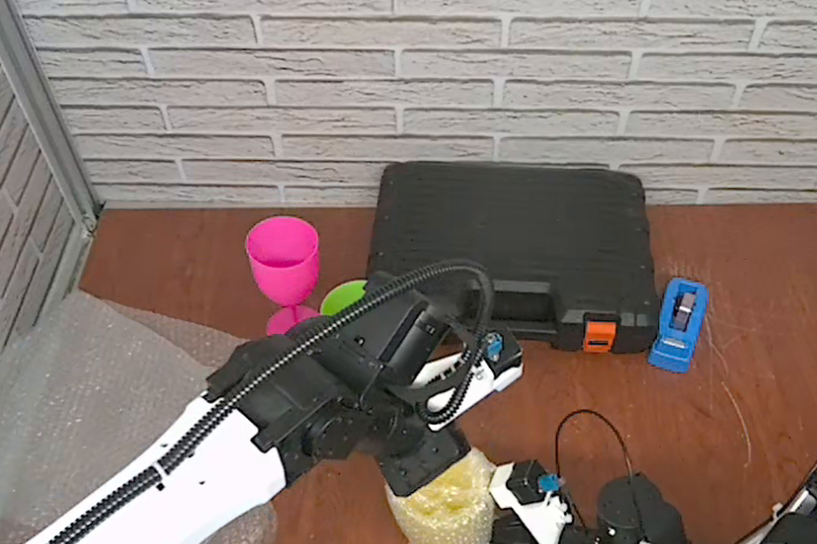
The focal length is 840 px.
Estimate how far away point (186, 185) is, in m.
1.24
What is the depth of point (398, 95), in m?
1.12
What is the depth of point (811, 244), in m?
1.20
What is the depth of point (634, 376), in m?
1.06
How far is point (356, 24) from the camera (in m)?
1.04
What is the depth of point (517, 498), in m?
0.77
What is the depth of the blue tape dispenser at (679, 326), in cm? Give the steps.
Edges: (670, 374), (688, 279)
Real size ≈ 12.4 cm
Apparent size = √((688 − 670)² + (374 − 279)²) = 97 px
Depth = focal length × real size ÷ apparent size = 840 × 12.4 ÷ 97 = 107.4 cm
